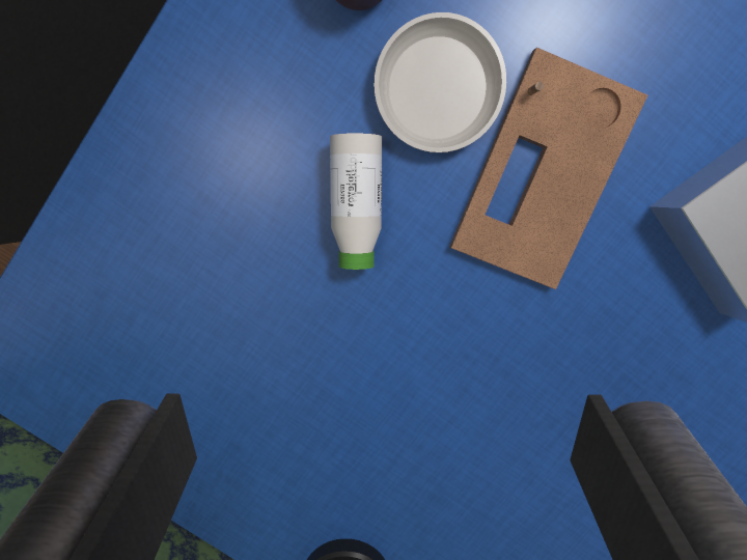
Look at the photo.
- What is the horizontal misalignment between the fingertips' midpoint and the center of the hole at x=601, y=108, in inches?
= 8.4
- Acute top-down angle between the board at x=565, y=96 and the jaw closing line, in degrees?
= 68
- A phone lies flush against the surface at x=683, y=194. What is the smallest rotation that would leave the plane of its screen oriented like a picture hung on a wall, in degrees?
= 0
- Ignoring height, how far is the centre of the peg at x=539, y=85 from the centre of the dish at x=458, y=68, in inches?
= 3.0
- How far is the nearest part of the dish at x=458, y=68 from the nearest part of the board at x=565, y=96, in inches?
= 0.4
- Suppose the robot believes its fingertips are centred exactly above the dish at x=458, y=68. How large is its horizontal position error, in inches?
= 5.3
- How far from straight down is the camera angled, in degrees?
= 10
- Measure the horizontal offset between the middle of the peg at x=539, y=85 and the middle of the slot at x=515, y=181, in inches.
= 2.8
